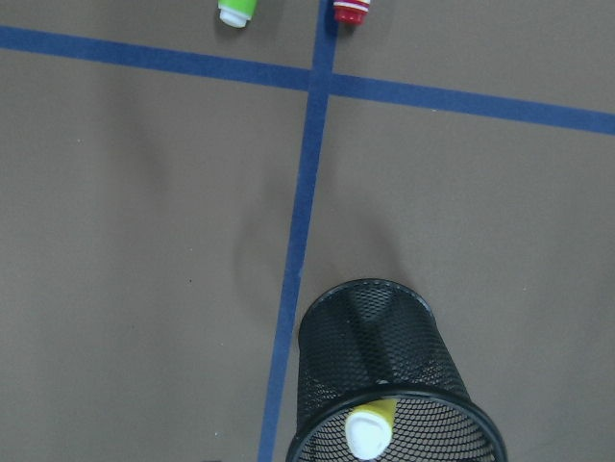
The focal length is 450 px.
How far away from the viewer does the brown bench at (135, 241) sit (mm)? About 245 mm.
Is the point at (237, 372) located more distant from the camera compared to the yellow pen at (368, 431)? Yes.
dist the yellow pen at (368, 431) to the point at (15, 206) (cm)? Looks like 21.2 cm.
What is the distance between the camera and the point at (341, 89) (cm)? That's 21.6 cm.
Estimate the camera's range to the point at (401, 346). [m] The camera is 0.205 m from the point at (401, 346).
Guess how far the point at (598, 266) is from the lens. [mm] About 250 mm.
